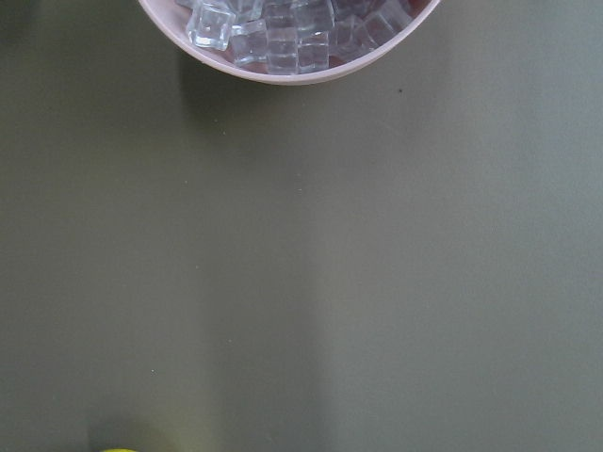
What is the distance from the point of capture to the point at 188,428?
1.183 feet

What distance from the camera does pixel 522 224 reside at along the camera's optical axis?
1.048 ft

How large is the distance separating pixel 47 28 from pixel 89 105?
0.237 feet

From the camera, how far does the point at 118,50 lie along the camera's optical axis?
346mm

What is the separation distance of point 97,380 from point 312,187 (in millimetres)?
243

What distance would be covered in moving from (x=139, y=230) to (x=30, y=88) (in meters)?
0.148

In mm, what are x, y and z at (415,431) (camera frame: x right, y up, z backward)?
(88, -161, -339)

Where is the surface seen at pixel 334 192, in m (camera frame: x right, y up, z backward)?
(0.024, 0.025, -0.334)

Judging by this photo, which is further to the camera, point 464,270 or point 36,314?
point 36,314

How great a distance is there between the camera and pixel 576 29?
1.006 ft

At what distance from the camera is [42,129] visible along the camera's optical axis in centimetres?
35.8

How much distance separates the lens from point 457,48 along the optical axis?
31.7cm

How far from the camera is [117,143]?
1.152 feet

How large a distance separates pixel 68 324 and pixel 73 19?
250 millimetres

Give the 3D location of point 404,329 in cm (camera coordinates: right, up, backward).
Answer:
(7.8, -8.0, -33.4)

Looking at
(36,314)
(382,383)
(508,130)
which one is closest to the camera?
(508,130)

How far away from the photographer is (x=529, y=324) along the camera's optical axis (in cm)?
32.3

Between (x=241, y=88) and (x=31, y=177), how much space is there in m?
0.192

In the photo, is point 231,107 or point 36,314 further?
point 36,314

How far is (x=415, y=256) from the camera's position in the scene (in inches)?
12.99

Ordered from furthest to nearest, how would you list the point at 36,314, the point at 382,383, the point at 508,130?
the point at 36,314 → the point at 382,383 → the point at 508,130

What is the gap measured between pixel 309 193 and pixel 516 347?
0.637ft
